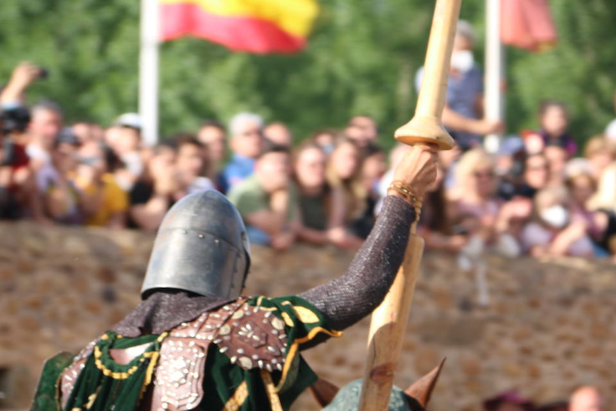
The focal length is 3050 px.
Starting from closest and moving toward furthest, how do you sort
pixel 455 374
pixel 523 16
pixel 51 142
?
pixel 51 142 < pixel 455 374 < pixel 523 16

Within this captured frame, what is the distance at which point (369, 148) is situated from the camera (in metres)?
18.8

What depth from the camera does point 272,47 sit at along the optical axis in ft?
79.6

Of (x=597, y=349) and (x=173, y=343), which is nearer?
(x=173, y=343)

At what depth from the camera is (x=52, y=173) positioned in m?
16.7

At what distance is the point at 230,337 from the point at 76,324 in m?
9.29

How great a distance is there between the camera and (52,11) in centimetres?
5318

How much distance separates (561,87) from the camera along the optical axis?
5741 centimetres

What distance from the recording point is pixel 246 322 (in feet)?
26.7

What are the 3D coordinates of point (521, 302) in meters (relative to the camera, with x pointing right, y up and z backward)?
(1.53, -0.69, -21.80)

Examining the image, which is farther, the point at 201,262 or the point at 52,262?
the point at 52,262

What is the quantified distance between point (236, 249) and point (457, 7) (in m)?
0.95

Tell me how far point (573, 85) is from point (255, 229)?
39842 mm

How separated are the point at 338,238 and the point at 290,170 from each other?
35.0 inches

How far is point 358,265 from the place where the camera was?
26.8 ft

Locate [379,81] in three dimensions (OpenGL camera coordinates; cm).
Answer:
(140, 244, -5968)

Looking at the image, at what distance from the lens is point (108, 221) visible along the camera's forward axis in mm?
17523

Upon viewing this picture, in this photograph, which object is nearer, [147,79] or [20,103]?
[20,103]

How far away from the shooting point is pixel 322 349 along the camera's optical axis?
19.4 metres

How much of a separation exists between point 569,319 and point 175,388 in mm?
14534

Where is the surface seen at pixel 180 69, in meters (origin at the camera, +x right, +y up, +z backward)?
(-2.30, 2.45, -54.96)

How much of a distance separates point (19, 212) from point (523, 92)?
136ft

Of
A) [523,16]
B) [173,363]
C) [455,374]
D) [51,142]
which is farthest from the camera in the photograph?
[523,16]
